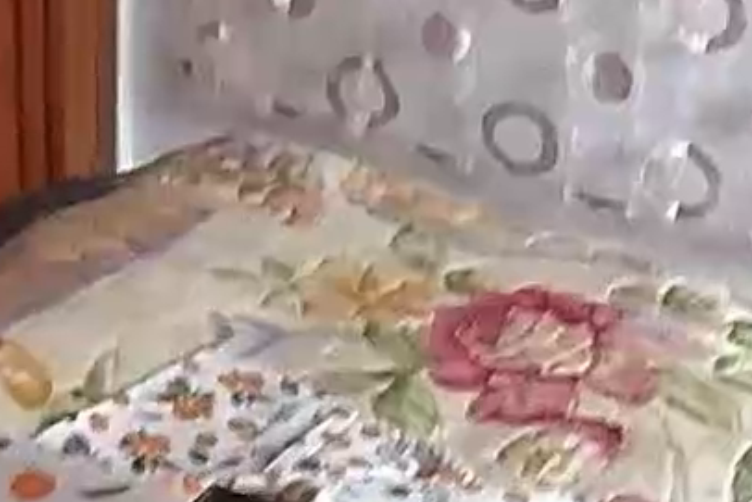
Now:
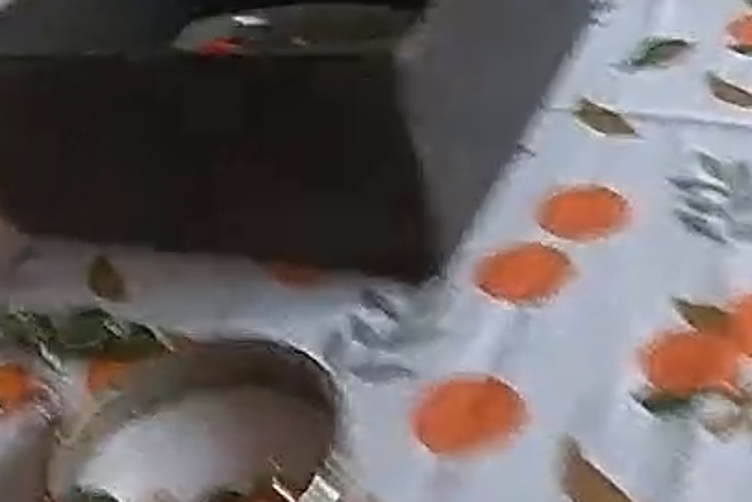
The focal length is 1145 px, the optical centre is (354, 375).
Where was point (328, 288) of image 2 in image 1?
out of view
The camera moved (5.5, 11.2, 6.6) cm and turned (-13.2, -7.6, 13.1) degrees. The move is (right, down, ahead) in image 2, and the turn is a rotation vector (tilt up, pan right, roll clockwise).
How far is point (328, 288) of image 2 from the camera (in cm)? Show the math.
In image 1: out of view, so can't triangulate
Estimated depth ≈ 25.3 cm
